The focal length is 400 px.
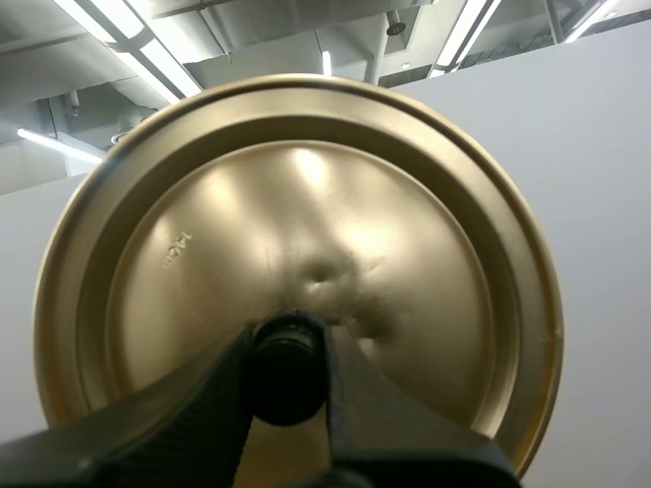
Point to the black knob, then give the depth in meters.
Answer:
(289, 350), 0.110 meters

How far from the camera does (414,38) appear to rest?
3034mm

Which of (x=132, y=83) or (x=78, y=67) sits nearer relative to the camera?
(x=78, y=67)

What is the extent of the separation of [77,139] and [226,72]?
4.980 feet

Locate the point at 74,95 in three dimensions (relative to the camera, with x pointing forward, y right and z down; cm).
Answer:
(268.7, -177.1, -101.8)

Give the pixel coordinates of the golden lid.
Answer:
(306, 233)

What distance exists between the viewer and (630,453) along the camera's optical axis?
0.394 metres

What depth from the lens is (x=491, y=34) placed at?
3.543 meters

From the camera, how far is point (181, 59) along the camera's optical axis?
2.343 m

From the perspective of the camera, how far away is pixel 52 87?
7.739 ft

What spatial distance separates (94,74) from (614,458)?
9.310 feet

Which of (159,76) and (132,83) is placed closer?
(159,76)

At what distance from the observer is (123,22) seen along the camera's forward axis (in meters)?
1.712

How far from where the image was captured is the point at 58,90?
2.413 m

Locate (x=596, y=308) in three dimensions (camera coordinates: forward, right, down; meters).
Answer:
(0.400, 0.269, 0.067)

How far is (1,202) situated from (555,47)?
2.205 ft

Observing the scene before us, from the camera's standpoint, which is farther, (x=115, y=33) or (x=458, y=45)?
(x=458, y=45)

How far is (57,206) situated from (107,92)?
9.352 ft

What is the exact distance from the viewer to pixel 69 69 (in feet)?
7.287
